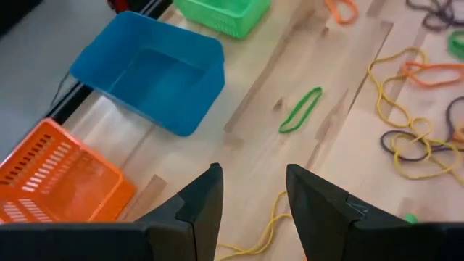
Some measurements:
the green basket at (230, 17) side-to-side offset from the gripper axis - Left 1.5 cm.
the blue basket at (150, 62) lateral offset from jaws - Left 14.7 cm.
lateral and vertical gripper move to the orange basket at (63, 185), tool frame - Left 24.5 cm, then down 12.2 cm.
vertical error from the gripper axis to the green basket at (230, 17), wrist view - Up 9.5 cm.
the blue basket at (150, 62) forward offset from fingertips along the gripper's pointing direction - 29.9 cm.
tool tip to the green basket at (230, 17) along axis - 26.0 cm.
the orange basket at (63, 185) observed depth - 31.8 cm.
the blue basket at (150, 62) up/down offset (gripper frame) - Up 3.3 cm.
